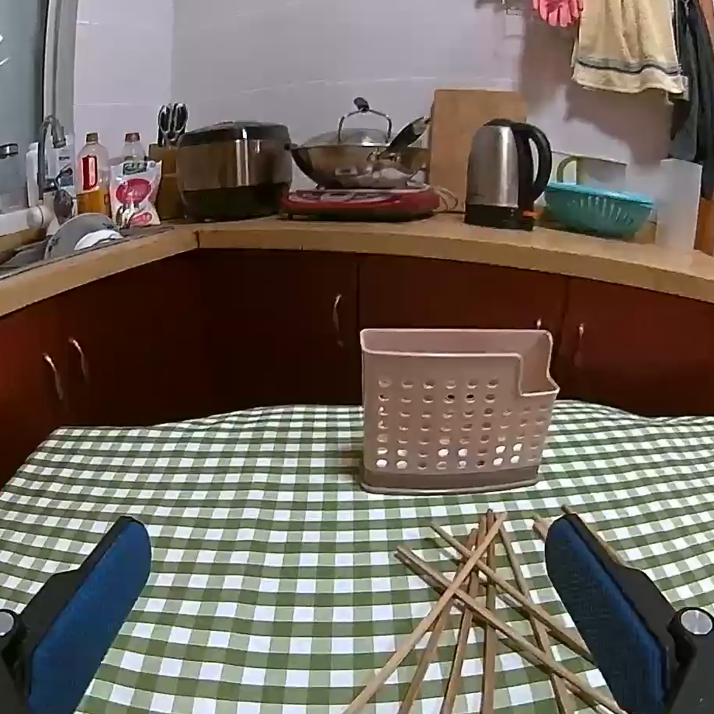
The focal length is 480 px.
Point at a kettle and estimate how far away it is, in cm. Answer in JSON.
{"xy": [506, 178], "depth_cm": 85.8}
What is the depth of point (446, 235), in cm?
76.2
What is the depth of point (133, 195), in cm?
105.5
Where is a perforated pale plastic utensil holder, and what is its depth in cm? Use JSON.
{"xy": [455, 403], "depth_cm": 41.1}
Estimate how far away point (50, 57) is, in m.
0.995
